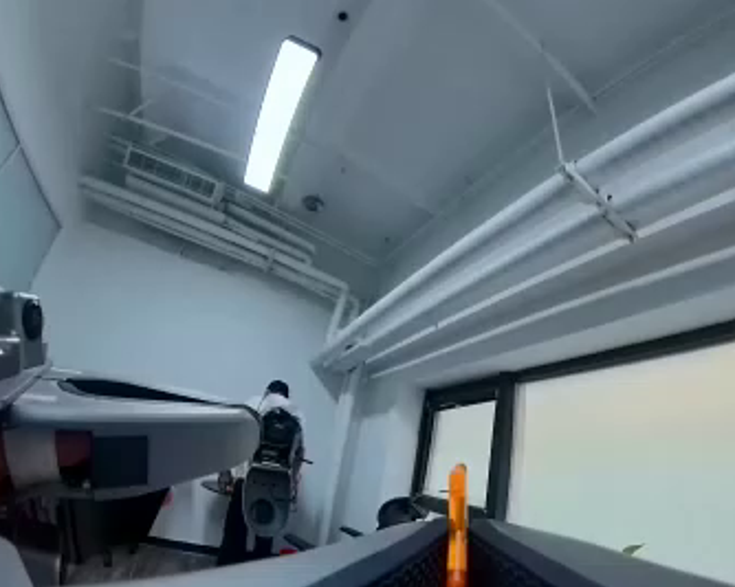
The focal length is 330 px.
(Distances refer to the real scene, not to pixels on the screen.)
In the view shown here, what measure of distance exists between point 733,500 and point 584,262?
104.9 centimetres

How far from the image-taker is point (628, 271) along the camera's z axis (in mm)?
1015

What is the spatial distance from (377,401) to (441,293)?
1360 millimetres

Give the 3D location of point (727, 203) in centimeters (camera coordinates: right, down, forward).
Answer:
(102.8, -35.1, 63.5)

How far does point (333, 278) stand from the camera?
322.5 cm

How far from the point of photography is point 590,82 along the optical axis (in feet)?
4.57

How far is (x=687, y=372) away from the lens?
33.66 inches

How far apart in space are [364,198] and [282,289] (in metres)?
1.20

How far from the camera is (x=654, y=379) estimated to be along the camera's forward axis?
3.206ft

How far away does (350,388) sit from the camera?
9.450ft

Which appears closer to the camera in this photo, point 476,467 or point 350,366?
point 476,467

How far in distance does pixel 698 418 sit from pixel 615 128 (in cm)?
135.5

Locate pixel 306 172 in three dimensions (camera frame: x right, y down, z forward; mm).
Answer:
(-494, -950, 2732)

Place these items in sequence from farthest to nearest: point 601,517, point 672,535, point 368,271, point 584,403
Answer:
1. point 368,271
2. point 584,403
3. point 601,517
4. point 672,535

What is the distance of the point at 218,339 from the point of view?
3.00m

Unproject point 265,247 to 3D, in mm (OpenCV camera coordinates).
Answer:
(-889, -408, 3043)

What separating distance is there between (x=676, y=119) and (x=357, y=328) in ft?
6.38

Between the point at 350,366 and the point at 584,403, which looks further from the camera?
the point at 350,366

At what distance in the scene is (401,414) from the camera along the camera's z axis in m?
2.32

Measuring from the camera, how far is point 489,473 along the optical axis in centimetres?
153.4

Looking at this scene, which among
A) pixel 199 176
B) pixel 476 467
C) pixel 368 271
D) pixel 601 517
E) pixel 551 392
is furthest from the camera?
pixel 368 271

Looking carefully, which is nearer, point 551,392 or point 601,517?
point 601,517

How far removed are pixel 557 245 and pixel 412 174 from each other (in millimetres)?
1584
